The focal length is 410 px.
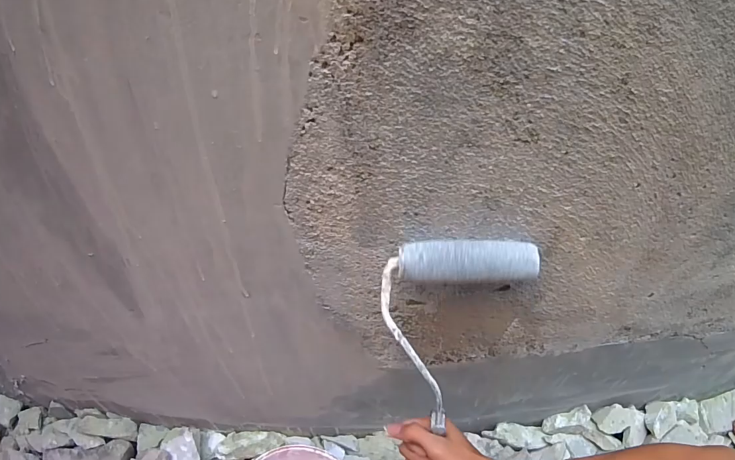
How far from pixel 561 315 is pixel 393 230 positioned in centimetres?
23.4

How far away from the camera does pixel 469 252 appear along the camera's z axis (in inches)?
12.31

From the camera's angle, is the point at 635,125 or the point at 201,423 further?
the point at 201,423

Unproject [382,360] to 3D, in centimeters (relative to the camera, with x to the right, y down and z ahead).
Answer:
(1.7, 15.3, 46.5)

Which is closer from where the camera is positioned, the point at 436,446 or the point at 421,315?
the point at 436,446

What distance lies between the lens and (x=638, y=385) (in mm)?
595

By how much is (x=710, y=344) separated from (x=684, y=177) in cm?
45.1

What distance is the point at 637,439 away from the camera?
1.973 feet

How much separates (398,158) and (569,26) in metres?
0.145

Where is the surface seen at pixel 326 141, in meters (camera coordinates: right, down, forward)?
(-0.028, -0.059, 0.267)

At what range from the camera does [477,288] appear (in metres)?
0.378

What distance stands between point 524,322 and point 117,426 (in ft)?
2.296

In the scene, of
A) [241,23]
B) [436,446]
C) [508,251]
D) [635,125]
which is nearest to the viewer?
[241,23]

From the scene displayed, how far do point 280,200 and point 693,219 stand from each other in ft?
1.249

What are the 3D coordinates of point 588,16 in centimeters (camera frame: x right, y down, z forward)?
(12.8, -13.6, 19.8)

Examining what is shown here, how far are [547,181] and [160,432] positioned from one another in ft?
2.421

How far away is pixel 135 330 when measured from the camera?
41.4cm

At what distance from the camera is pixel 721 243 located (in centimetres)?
33.0

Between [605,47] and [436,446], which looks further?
[436,446]

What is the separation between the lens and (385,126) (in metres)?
0.261

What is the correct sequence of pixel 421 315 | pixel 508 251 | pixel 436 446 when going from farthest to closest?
pixel 421 315 > pixel 436 446 > pixel 508 251

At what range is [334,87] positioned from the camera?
0.241 meters

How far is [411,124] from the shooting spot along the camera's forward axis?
10.20 inches
